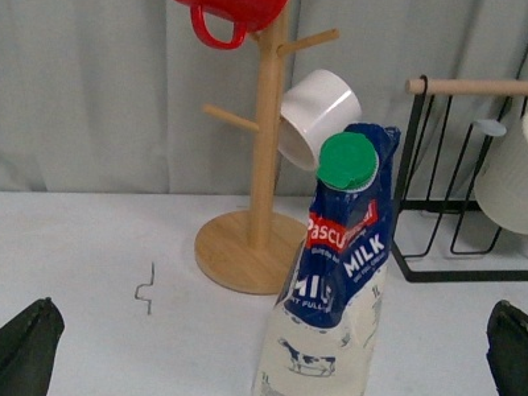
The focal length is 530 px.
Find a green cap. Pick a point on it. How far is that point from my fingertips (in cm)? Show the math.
Where the fingertips would meet: pixel (261, 305), depth: about 10.2 cm
Green cap: pixel (349, 156), depth: about 28.2 cm
Forward = object depth - fingertip depth = 28.2 - 10.2 = 18.0 cm
Right of the fingertips: about 6.3 cm
Down from the fingertips: about -4.1 cm
Distance = sqrt(forward^2 + right^2 + down^2) = sqrt(18.0^2 + 6.3^2 + (-4.1)^2) = 19.5 cm
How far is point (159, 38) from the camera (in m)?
0.506
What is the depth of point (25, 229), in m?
0.558
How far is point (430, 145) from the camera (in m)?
0.557
